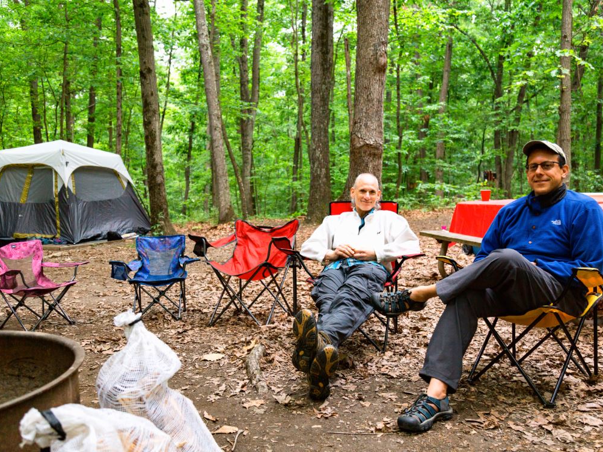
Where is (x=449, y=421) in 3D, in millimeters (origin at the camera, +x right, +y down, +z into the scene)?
(681, 897, 2117)

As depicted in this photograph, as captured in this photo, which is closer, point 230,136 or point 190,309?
point 190,309

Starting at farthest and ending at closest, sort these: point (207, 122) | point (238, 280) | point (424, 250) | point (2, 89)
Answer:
point (207, 122), point (2, 89), point (424, 250), point (238, 280)

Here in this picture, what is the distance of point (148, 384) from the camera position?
141 centimetres

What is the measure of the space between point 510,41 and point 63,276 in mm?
11199

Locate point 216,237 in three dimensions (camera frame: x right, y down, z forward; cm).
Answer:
(-144, 20, 792)

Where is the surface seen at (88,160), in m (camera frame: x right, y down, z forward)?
(-3.80, -1.17, 8.35)

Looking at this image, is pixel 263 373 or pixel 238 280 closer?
pixel 263 373

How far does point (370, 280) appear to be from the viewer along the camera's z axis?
2925mm

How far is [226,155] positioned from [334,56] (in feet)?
19.0

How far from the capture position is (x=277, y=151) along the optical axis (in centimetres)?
1712

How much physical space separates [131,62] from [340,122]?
6.68 meters

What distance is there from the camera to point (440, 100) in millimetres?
12577

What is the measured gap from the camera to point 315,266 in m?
5.65

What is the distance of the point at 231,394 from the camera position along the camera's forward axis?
98.9 inches

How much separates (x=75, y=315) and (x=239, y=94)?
11911mm

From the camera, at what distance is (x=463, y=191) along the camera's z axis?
36.9ft

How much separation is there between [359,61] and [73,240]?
593 cm

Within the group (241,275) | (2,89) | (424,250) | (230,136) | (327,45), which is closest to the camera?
(241,275)

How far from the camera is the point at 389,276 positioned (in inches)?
122

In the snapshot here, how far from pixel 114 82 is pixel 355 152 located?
935 cm

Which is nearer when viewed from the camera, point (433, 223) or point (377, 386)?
point (377, 386)

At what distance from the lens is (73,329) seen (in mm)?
3682
